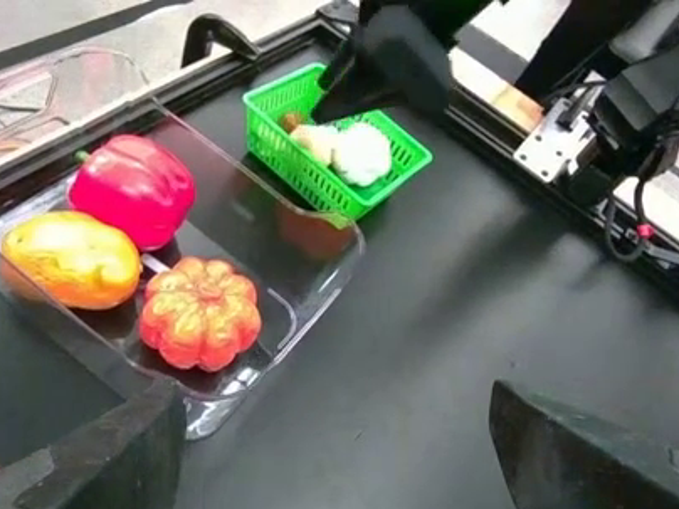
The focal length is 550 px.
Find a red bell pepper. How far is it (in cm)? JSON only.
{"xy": [135, 190], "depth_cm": 37.9}
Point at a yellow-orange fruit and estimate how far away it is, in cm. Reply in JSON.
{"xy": [73, 257], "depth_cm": 34.8}
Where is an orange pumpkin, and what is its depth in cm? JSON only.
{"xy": [199, 314], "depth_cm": 35.0}
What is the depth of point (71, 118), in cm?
42.0
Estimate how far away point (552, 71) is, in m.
0.844
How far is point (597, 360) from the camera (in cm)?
51.7
